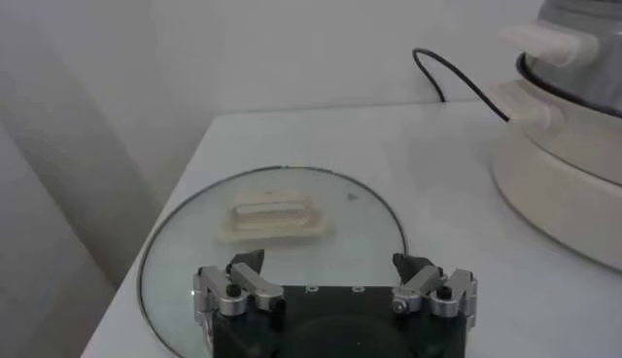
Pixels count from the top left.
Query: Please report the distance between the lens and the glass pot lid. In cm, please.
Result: The camera is 32.8 cm from the glass pot lid.
